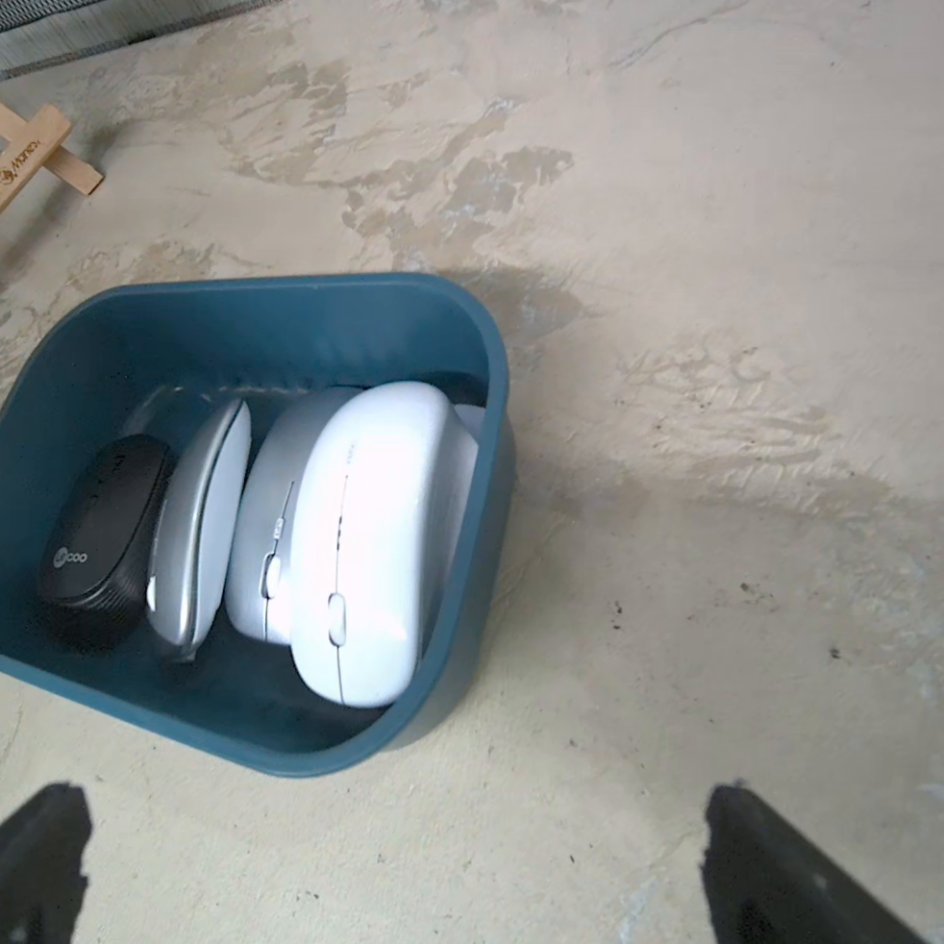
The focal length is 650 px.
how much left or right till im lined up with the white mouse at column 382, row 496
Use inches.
0.2 inches left
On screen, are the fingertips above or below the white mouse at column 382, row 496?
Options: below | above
below
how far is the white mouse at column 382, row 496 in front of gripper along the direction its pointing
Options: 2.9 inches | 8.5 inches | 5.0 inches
5.0 inches
